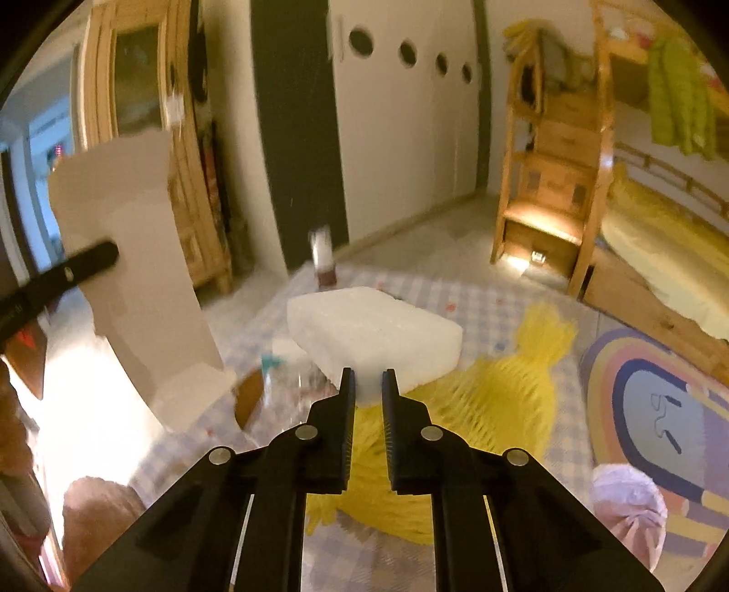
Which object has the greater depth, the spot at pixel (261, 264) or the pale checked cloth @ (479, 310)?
the spot at pixel (261, 264)
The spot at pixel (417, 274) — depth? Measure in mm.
around 1285 mm
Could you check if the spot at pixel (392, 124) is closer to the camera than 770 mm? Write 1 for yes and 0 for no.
0
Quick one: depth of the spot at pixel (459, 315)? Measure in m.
around 0.380 m
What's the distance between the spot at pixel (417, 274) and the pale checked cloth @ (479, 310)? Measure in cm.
around 91.7 cm
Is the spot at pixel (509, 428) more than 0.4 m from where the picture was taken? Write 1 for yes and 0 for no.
0
